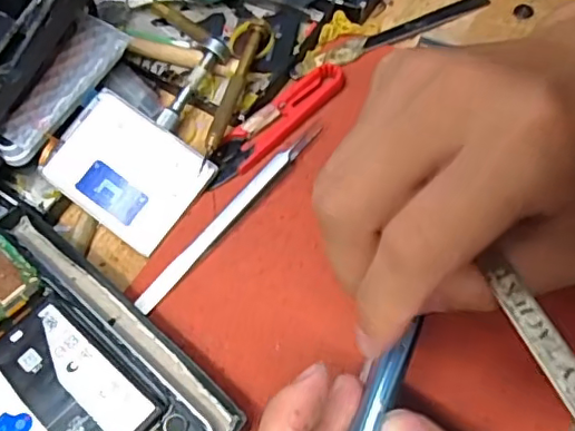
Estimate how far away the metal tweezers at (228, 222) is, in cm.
33.6
